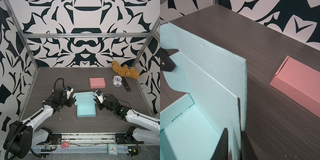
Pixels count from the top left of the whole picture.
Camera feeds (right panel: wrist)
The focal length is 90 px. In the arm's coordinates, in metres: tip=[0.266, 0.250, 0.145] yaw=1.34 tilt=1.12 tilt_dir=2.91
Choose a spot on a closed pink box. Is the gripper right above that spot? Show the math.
Closed pink box: at (306, 88)
Going straight down, the gripper lands at: (235, 131)
Gap right in the image ≈ 0.184 m
Gap up in the image ≈ 0.112 m
Image right, in the arm's axes = (cos(yaw), sin(yaw)) = (cos(1.34), sin(1.34)) = (0.229, 0.973)
Image up, in the arm's axes = (-sin(yaw), cos(yaw)) = (-0.973, 0.229)
Move = gap right × image right + gap up × image up = 0.184 × (0.229, 0.973) + 0.112 × (-0.973, 0.229) = (-0.067, 0.205) m
New position = tip + move = (0.266, 0.250) + (-0.067, 0.205) = (0.199, 0.455) m
Distance to move = √((-0.067)² + 0.205²) = 0.216 m
Lined up (within 0.02 m)? 0.216 ≥ 0.02, so no
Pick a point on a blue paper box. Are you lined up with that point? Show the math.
Blue paper box: at (208, 77)
Going straight down, the gripper lands at: (235, 131)
Gap right in the image ≈ -0.031 m
Gap up in the image ≈ 0.046 m
Image right, in the arm's axes = (cos(yaw), sin(yaw)) = (cos(1.34), sin(1.34)) = (0.229, 0.973)
Image up, in the arm's axes = (-sin(yaw), cos(yaw)) = (-0.973, 0.229)
Move = gap right × image right + gap up × image up = -0.031 × (0.229, 0.973) + 0.046 × (-0.973, 0.229) = (-0.052, -0.020) m
New position = tip + move = (0.266, 0.250) + (-0.052, -0.020) = (0.214, 0.230) m
Distance to move = √((-0.052)² + (-0.020)²) = 0.056 m
Lined up (within 0.02 m)? 0.056 ≥ 0.02, so no
